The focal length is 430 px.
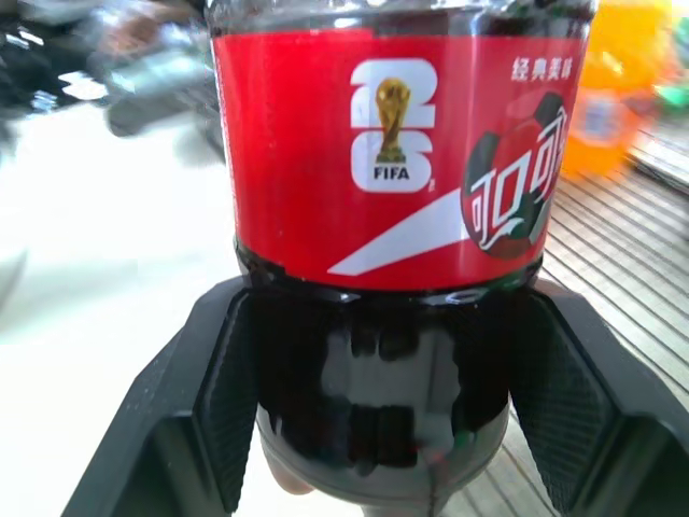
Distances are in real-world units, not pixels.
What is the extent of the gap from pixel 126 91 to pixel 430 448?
0.38m

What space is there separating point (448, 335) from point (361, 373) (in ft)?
0.05

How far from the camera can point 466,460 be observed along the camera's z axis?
0.08 meters

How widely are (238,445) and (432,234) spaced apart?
0.05 meters

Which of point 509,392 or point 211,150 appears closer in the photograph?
point 509,392

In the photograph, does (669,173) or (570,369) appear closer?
(570,369)

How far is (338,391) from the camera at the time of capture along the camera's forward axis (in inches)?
2.87

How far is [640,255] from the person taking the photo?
245 mm

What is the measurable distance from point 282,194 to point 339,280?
1.6cm

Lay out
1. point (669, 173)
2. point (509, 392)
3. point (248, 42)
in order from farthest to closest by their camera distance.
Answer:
point (669, 173), point (509, 392), point (248, 42)

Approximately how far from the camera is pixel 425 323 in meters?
0.07

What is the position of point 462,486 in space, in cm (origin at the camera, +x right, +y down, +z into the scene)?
(2.4, 4.5, 8.2)

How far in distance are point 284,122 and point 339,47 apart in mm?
12

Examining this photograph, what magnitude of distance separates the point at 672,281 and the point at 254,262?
252 millimetres

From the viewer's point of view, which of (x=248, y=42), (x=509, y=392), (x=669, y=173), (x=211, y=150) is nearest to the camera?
(x=248, y=42)

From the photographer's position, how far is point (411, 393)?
7.2 cm

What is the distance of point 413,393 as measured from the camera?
0.07m

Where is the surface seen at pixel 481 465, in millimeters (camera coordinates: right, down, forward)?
(28, 42, 83)

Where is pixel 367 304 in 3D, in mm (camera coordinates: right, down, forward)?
(4, 7, 65)

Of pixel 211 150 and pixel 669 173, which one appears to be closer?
pixel 669 173

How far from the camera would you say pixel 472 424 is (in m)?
0.08

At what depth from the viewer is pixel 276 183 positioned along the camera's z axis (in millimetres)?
64

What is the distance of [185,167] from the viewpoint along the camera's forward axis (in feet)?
1.29
